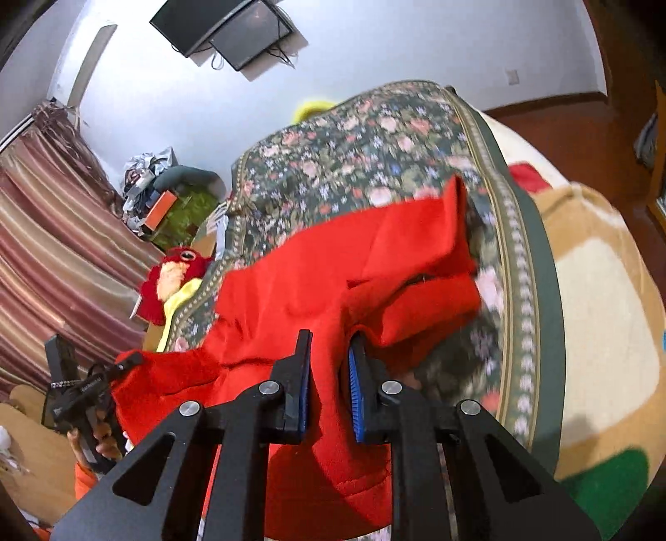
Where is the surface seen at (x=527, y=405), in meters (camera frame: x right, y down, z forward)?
(0.159, 0.103, 0.135)

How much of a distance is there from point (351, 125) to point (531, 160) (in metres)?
0.460

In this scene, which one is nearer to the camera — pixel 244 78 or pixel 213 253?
pixel 213 253

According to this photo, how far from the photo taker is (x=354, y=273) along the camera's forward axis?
31.0 cm

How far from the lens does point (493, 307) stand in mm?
216

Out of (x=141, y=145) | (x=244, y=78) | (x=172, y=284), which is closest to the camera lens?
(x=172, y=284)

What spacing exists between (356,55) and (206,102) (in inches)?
37.39

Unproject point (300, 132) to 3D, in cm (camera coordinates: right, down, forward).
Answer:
(-7.7, -44.0, 71.0)

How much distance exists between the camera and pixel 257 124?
1.378m

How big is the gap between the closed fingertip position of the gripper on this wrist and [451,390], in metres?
0.131

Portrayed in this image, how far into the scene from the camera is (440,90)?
0.543 m

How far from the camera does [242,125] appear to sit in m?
1.382

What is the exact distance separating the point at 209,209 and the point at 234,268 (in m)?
1.338

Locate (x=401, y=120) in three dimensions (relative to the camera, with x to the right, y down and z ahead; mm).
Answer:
(170, -344, 479)

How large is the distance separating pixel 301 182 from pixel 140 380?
581mm

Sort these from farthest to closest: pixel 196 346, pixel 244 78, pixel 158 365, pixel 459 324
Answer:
1. pixel 244 78
2. pixel 196 346
3. pixel 158 365
4. pixel 459 324

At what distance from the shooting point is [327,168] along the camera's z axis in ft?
1.904

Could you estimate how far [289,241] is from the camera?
0.407 meters

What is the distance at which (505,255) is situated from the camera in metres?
0.234

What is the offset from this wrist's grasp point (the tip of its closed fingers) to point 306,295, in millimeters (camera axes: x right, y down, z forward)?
(-25, -9, 204)

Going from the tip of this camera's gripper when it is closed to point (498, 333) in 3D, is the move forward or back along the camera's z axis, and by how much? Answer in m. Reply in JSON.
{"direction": "forward", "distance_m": 0.066}

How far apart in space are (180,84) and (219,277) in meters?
1.432

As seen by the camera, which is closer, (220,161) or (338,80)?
(338,80)

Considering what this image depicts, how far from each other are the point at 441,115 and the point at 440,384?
545mm

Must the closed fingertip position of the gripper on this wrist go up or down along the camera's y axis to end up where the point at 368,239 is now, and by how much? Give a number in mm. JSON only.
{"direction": "up", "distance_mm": 80}

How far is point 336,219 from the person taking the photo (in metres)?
0.358

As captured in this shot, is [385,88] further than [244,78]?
No
